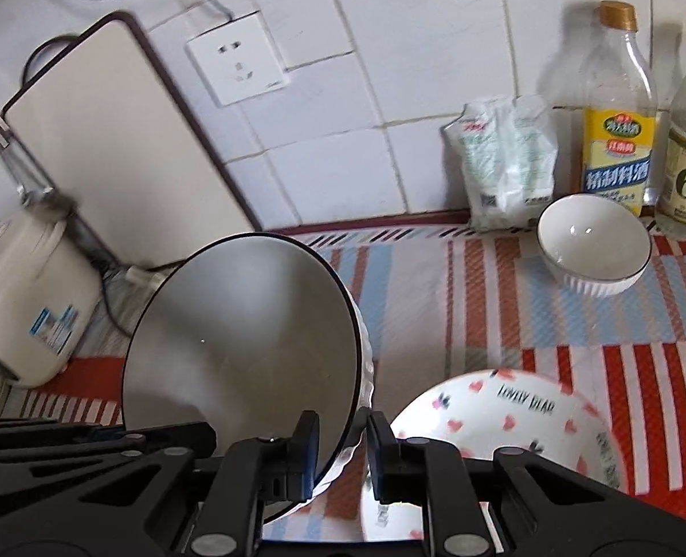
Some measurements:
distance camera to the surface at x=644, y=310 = 35.0 centimetres
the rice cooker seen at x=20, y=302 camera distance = 48.9 centimetres
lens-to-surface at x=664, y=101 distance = 32.8 centimetres
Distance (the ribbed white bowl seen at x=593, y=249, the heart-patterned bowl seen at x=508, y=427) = 21.2 centimetres
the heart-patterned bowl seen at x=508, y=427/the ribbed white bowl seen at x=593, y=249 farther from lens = the ribbed white bowl
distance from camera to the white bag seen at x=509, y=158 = 41.5 centimetres
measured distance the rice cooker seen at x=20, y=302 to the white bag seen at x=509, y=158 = 66.1 centimetres
